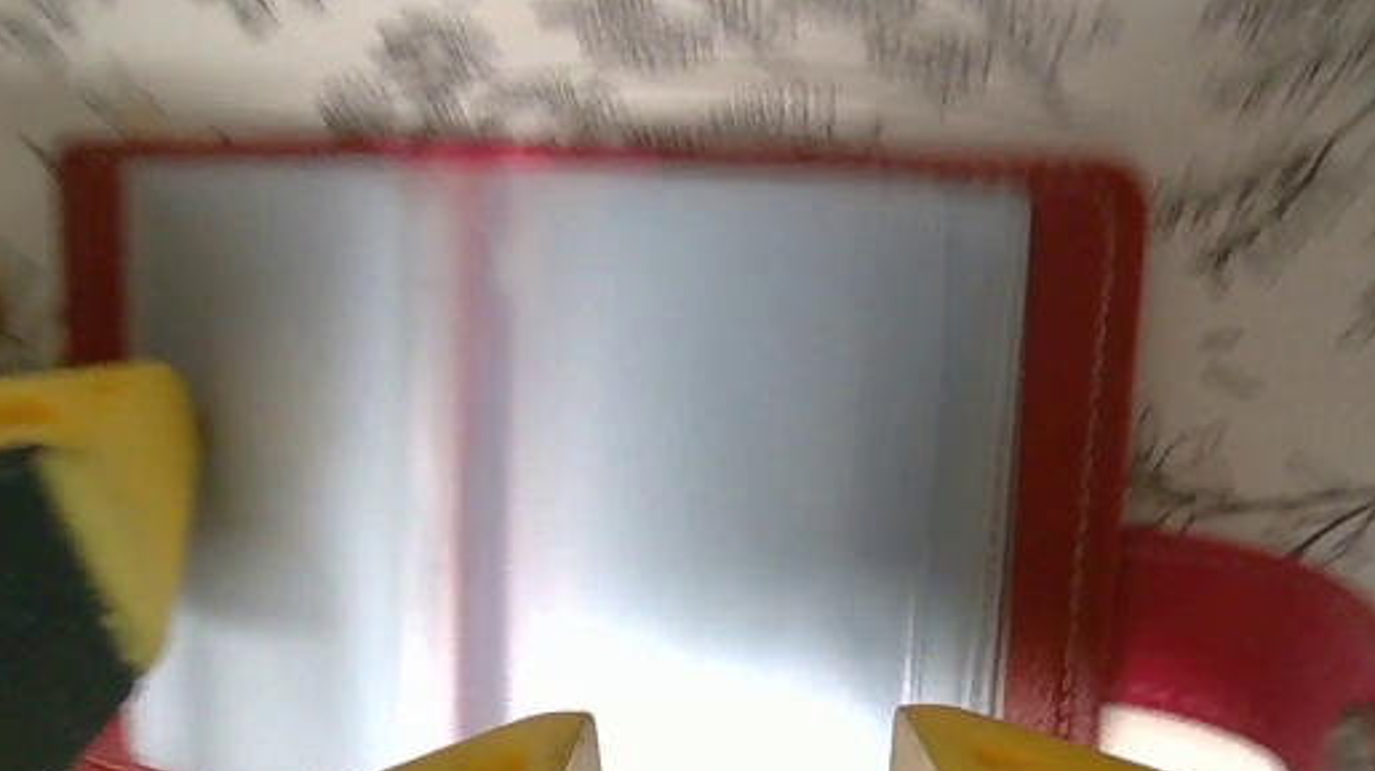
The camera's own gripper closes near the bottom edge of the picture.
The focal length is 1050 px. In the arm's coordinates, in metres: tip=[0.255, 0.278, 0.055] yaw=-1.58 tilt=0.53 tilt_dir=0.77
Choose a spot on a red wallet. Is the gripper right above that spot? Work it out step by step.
Red wallet: pixel (1234, 638)
Where the gripper would land: (866, 621)
Error right in the image ≈ 0.043 m
Error up in the image ≈ 0.002 m
Image right, in the arm's axes = (cos(yaw), sin(yaw)) = (cos(-1.58), sin(-1.58)) = (-0.009, -1.000)
Image up, in the arm's axes = (-sin(yaw), cos(yaw)) = (1.000, -0.009)
Move = error right × image right + error up × image up = 0.043 × (-0.009, -1.000) + 0.002 × (1.000, -0.009) = (0.002, -0.043) m
New position = tip + move = (0.255, 0.278) + (0.002, -0.043) = (0.257, 0.235) m
Distance to move = √(0.002² + (-0.043)²) = 0.043 m
Lined up (within 0.02 m)? 0.043 ≥ 0.02, so no
